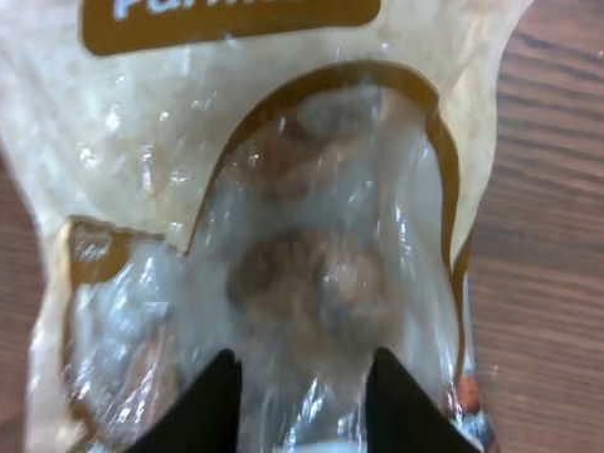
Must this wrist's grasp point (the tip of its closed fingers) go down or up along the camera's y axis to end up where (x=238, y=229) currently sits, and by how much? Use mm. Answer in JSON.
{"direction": "up", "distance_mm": 33}

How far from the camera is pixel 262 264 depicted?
123mm

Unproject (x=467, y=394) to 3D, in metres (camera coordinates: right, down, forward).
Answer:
(0.052, 0.053, 0.127)

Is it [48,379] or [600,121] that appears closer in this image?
[600,121]

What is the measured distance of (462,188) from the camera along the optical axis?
118mm

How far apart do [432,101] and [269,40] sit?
49 millimetres

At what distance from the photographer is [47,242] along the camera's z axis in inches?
5.11

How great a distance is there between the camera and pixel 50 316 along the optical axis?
0.441 ft

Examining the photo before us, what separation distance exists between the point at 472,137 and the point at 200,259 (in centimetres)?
8.8

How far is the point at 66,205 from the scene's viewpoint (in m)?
0.126

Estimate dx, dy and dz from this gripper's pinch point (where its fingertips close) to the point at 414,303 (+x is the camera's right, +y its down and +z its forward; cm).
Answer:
(3.5, -1.1, 2.4)

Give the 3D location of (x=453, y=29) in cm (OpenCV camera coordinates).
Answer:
(4.1, -5.4, 11.1)

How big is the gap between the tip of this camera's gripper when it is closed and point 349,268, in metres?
0.036

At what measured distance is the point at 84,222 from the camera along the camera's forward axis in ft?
0.416

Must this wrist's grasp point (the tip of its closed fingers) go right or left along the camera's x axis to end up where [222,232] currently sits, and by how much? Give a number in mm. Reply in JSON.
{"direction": "left", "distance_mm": 22}

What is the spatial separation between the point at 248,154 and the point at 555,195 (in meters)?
0.090

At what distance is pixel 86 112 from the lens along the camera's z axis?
12.2 cm

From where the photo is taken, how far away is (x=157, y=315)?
12.9cm

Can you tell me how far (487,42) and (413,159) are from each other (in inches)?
1.45

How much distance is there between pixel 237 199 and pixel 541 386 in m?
0.112

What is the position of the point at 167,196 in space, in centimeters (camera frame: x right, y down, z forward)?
(-4.1, -0.9, 12.5)

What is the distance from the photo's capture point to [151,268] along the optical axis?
128 millimetres

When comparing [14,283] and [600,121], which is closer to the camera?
[600,121]
